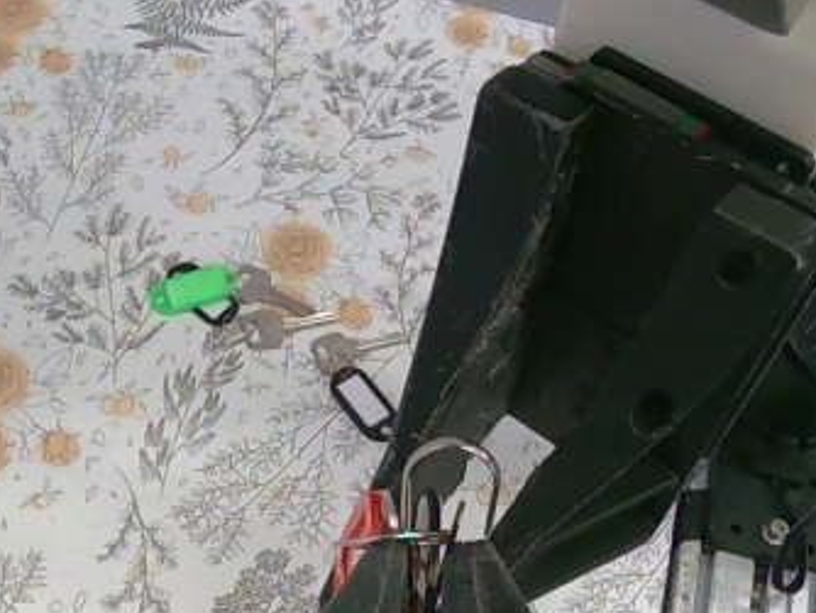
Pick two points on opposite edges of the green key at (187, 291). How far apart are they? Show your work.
Actual size ≈ 4.9 cm
Edges: (149, 301), (237, 279)
Size in the image = √((237 − 149)² + (301 − 279)²) = 91 px
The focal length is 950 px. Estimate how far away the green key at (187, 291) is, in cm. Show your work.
Depth = focal length × actual size ÷ size in the image = 950 × 4.9 ÷ 91 = 51.2 cm
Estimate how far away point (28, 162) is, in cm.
55.9
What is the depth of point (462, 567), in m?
0.125
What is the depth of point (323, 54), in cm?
63.0
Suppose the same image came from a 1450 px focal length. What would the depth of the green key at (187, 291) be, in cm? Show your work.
Depth = focal length × actual size ÷ size in the image = 1450 × 4.9 ÷ 91 = 78.1 cm
